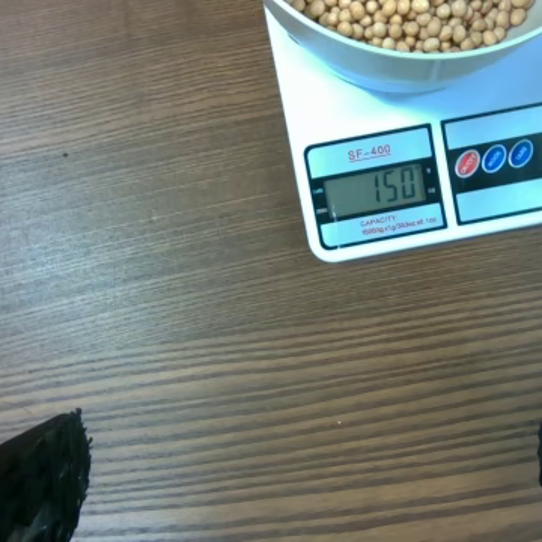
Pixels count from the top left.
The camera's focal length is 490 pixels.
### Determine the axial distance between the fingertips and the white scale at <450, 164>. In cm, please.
18.5 cm or so.

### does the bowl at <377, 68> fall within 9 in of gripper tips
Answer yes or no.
yes

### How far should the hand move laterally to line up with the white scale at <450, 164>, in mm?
65 mm right to line up with the white scale at <450, 164>.

